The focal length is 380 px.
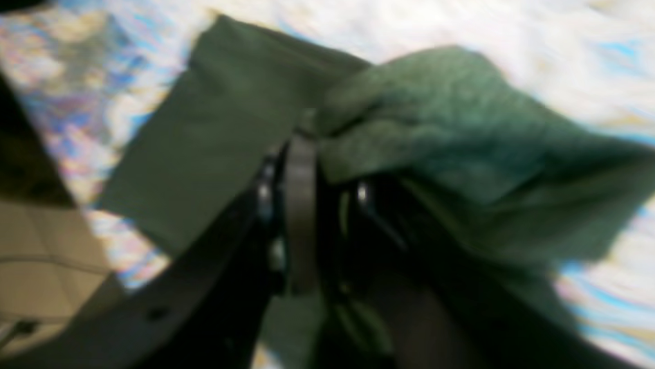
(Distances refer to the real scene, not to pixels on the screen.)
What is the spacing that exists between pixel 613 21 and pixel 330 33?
6.53 inches

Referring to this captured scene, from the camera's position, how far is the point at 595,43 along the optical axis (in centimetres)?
20.7

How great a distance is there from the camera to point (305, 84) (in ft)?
0.872

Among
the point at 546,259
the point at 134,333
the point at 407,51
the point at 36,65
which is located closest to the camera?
the point at 134,333

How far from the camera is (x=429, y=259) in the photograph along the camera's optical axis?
70mm

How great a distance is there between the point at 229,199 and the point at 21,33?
324mm

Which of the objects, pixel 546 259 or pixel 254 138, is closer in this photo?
pixel 546 259

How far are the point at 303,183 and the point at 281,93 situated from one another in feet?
0.624

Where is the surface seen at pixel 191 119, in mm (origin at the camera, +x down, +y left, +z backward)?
(-52, 108, -298)

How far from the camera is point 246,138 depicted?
27.6cm

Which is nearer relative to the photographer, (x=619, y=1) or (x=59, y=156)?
(x=619, y=1)

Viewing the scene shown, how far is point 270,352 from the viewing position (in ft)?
0.784

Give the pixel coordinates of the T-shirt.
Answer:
(469, 139)

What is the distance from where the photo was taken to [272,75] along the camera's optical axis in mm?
277

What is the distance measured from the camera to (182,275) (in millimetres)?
66

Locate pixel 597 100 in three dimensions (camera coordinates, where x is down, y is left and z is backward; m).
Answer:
(-0.045, -0.144, -0.202)

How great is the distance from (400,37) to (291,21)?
0.084 m

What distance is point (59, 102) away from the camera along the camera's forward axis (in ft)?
1.158
